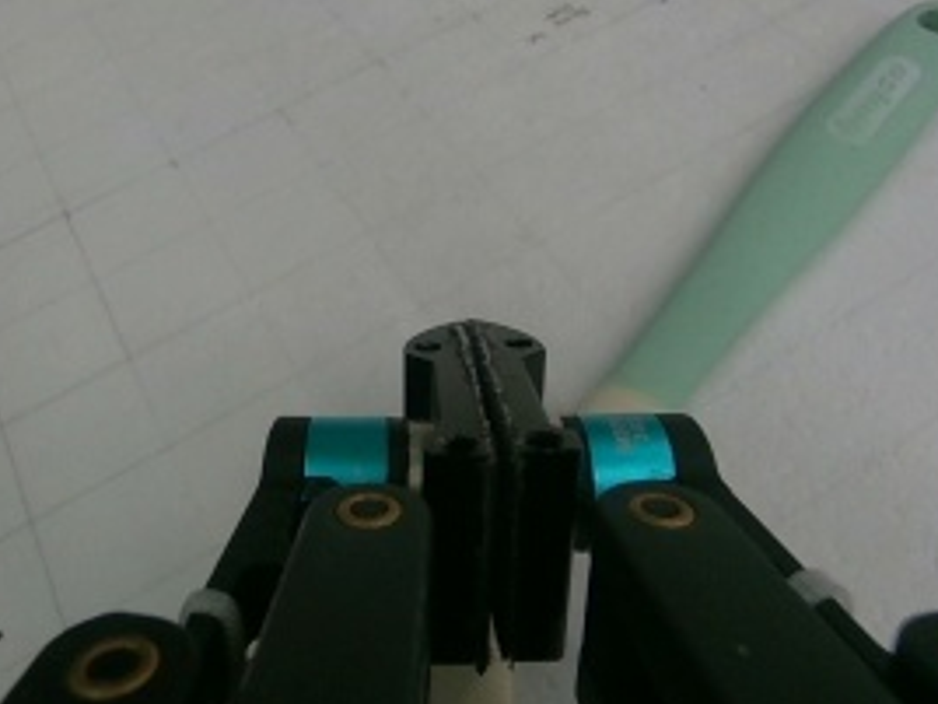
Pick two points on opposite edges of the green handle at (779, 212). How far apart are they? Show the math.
Physical size ≈ 1.7 cm
Opposite edges: (745, 184), (822, 246)
Apparent size = √((822 - 745)² + (246 - 184)²) = 99 px
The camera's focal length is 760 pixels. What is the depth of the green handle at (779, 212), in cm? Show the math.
Distance from the camera = focal length · physical size / apparent size = 760 · 1.7 / 99 = 13.1 cm
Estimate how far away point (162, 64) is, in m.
0.170
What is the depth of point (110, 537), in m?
0.116
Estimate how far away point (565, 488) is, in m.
0.075
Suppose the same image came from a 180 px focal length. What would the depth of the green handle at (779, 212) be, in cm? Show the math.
Distance from the camera = focal length · physical size / apparent size = 180 · 1.7 / 99 = 3.1 cm
